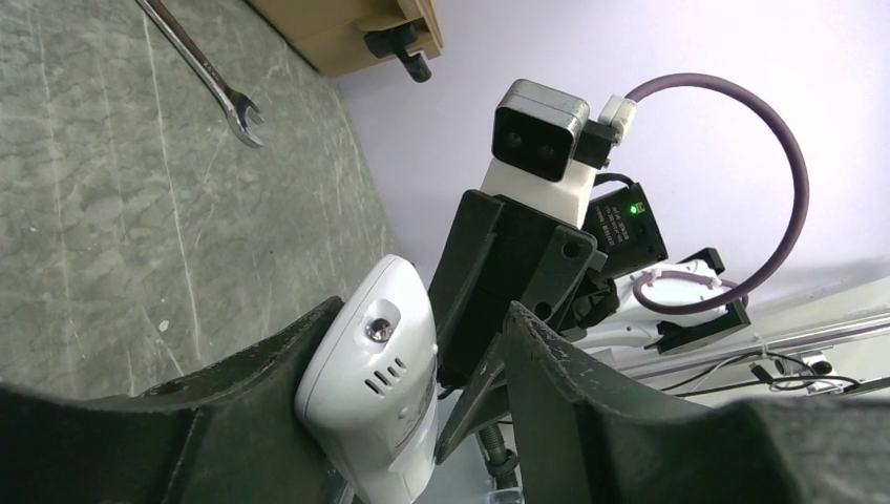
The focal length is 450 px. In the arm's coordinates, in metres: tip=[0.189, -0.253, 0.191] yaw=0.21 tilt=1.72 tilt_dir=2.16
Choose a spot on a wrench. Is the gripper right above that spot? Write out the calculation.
Wrench: pixel (239, 107)
Going straight down, the gripper lands at: (9, 440)
Offset right in the image ~ -0.080 m, after correcting for the viewing angle (in raw pixels, the point is right of the landing spot)
Offset up in the image ~ 0.292 m
Image right, in the arm's axes = (cos(yaw), sin(yaw)) = (cos(0.21), sin(0.21)) = (0.978, 0.208)
Image up, in the arm's axes = (-sin(yaw), cos(yaw)) = (-0.208, 0.978)
Move = offset right * image right + offset up * image up = -0.080 * (0.978, 0.208) + 0.292 * (-0.208, 0.978) = (-0.139, 0.269) m
Target = tip + move = (0.189, -0.253) + (-0.139, 0.269) = (0.050, 0.016) m
Distance to move = sqrt((-0.139)**2 + 0.269**2) = 0.303 m
Lined up (within 0.02 m)? 0.303 >= 0.02, so no
